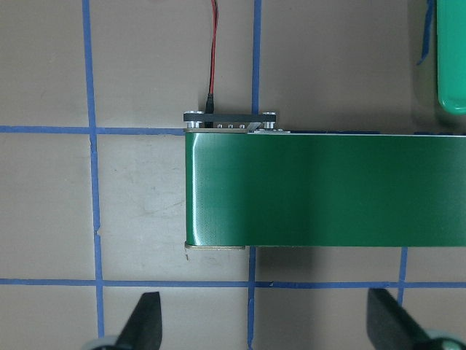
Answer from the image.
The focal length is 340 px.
Counting only the direction the gripper points, the long dark green conveyor belt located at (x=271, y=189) is ahead of the jaw tips by 0.28 m.
The arm's lateral step to align the jaws with the long dark green conveyor belt is 0.03 m right.
Seen from the wrist camera, the long dark green conveyor belt sits off the gripper axis vertically, at 0.01 m up.
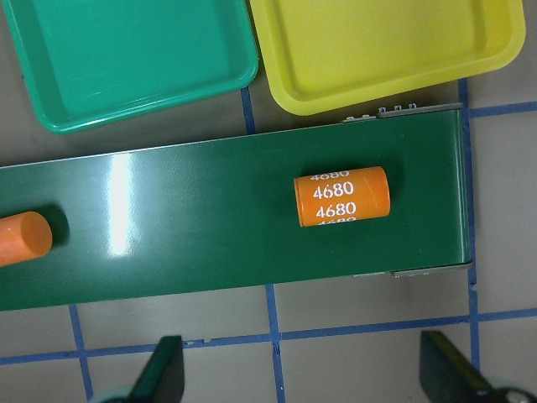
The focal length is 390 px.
Counting only the direction the gripper points, the shallow green plastic tray located at (x=103, y=60) is ahead of the jaw tips by 0.30 m.
The arm's lateral step to align the jaws with the orange cylinder located at (x=344, y=196) is 0.05 m right.
Seen from the wrist camera, the shallow yellow plastic tray located at (x=334, y=54) sits off the gripper axis vertically, at 0.19 m up.
